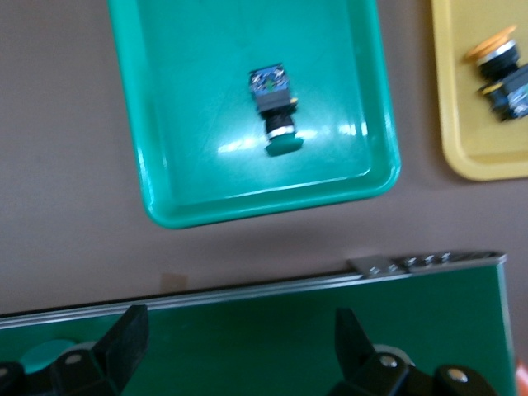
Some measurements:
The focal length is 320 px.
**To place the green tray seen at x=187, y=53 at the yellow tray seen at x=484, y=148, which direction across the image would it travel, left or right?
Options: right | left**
right

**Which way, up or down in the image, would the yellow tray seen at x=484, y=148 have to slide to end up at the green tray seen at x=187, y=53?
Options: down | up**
up

